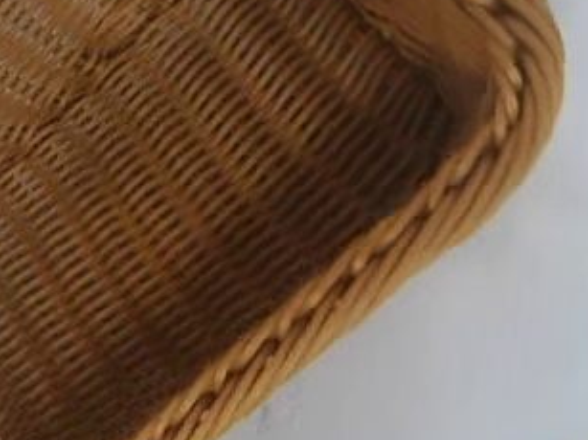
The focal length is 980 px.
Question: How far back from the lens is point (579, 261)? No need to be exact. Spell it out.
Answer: Twenty-nine centimetres.

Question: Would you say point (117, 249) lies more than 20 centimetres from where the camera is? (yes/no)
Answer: Yes.

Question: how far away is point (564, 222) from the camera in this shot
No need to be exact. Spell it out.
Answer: Thirty centimetres.

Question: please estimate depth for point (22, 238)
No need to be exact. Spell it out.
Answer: Thirty-seven centimetres.

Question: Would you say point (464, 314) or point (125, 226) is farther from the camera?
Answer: Point (125, 226).

